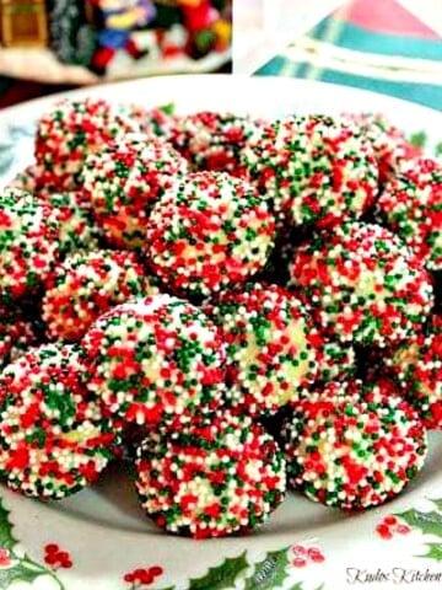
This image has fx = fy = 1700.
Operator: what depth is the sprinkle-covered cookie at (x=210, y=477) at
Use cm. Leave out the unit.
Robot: 36.6
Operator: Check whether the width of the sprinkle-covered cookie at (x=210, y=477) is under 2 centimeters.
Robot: no
